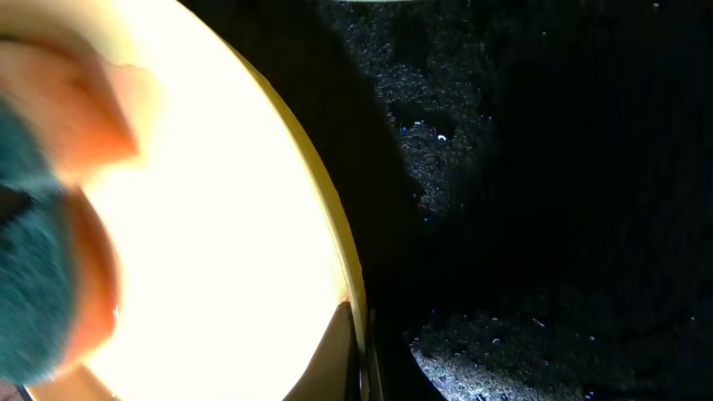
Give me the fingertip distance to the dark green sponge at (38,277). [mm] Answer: 116
